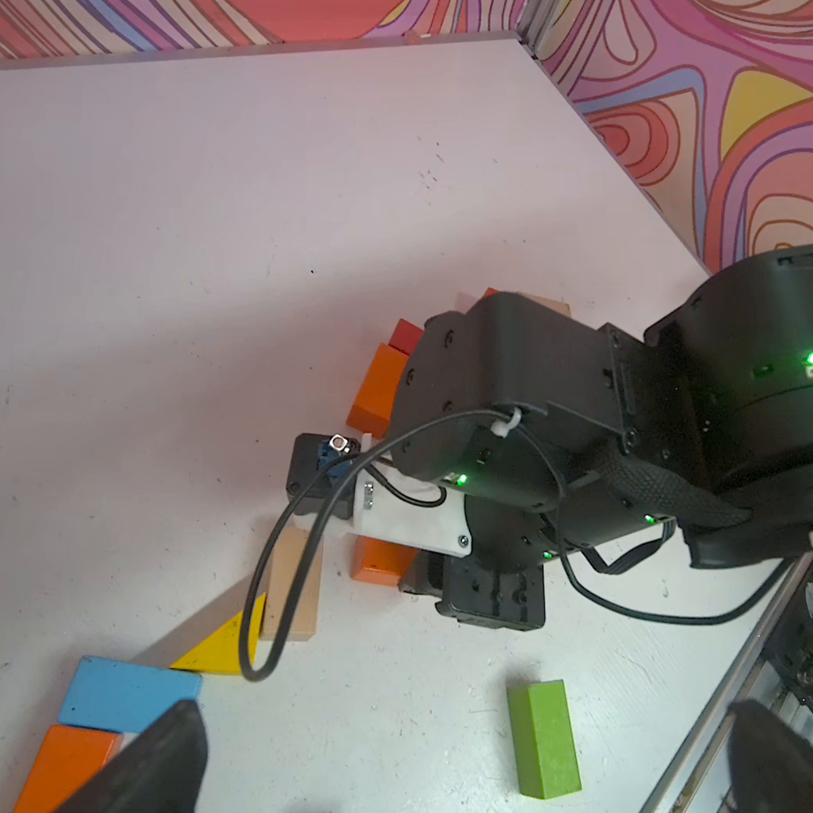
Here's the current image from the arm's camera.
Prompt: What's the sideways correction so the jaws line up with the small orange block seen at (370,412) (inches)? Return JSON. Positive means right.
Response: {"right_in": -2.5}

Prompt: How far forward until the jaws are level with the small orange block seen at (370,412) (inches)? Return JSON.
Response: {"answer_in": 11.2}

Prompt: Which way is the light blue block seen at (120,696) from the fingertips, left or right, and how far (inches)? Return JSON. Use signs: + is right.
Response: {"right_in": -6.7}

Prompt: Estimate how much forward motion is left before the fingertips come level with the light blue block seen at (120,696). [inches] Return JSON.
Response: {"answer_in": 4.6}

